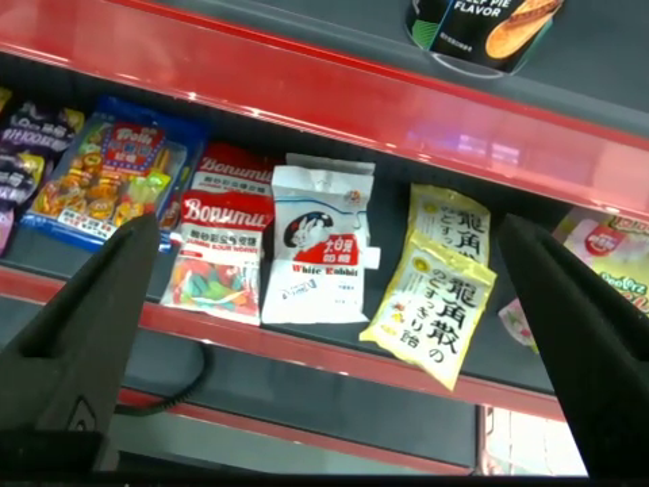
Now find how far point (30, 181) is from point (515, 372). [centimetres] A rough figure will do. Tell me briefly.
~72 cm
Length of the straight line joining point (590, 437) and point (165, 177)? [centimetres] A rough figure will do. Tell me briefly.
Around 60 cm, point to point.
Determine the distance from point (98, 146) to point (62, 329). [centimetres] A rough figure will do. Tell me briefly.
Straight line: 60 cm.
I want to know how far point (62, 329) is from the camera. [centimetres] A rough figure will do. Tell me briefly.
Point (62, 329) sits about 8 cm away.
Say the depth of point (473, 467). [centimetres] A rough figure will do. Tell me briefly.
Close to 94 cm.
